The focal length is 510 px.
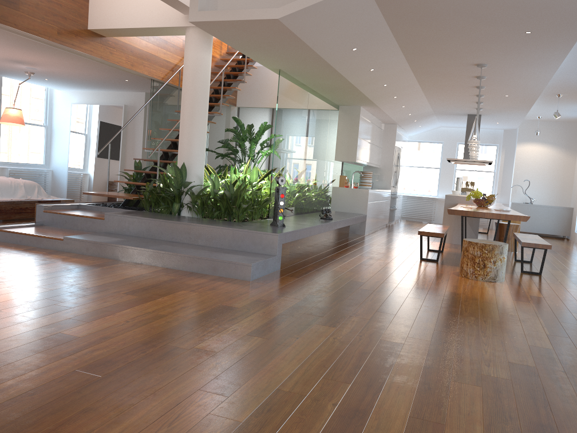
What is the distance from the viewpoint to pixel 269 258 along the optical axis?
4.82 metres

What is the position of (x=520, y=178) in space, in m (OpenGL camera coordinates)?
(5.62, 0.91, -12.28)

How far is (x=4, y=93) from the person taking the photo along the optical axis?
9.74 meters

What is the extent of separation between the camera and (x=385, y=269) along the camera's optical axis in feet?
18.4

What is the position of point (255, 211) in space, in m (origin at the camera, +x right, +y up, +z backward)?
(-0.39, 0.06, -5.94)

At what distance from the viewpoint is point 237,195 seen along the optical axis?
19.1 feet

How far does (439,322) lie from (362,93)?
4.82m

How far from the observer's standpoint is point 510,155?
12.8 meters

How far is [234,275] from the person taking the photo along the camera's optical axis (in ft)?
14.7

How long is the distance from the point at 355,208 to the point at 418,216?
515 cm

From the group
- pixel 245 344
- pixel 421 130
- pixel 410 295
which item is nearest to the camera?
pixel 245 344

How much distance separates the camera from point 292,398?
216 centimetres

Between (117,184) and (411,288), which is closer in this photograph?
(411,288)

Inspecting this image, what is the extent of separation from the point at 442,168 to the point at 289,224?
853cm

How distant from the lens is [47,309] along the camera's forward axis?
124 inches

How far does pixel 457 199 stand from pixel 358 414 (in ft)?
23.7

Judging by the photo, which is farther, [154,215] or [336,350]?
[154,215]

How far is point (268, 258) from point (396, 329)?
1756 mm

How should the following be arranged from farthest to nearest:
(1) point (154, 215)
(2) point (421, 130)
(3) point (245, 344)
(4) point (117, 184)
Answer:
(2) point (421, 130), (4) point (117, 184), (1) point (154, 215), (3) point (245, 344)

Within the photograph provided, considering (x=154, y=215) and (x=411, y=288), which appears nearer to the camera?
(x=411, y=288)

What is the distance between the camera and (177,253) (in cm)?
468

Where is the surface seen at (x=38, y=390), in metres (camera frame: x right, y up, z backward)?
(-1.01, -0.70, -2.05)

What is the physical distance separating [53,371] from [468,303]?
3.22m
